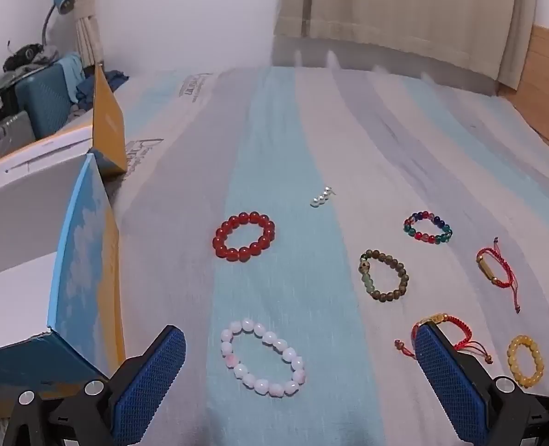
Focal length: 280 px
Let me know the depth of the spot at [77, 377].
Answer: 13.8cm
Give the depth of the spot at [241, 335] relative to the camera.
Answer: 23.7cm
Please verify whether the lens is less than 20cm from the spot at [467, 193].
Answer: no
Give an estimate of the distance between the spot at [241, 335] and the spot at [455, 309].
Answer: 22.4cm
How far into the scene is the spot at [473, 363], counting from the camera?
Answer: 6.5cm
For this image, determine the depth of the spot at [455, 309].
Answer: 24.7cm
